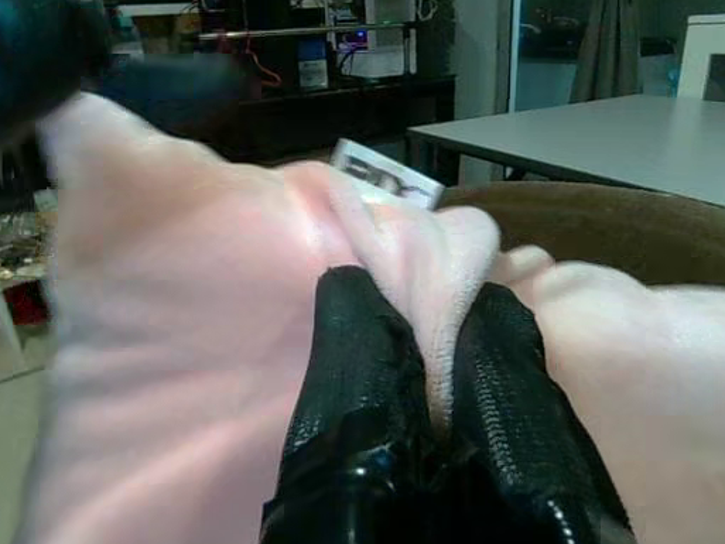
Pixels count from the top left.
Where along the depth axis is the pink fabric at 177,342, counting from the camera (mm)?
120 mm
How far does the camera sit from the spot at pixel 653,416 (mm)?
101 mm
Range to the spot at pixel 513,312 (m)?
0.077 m
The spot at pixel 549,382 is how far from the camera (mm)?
67 mm
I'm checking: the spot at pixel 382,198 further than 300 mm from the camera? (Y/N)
N
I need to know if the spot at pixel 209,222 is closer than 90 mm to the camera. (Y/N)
N
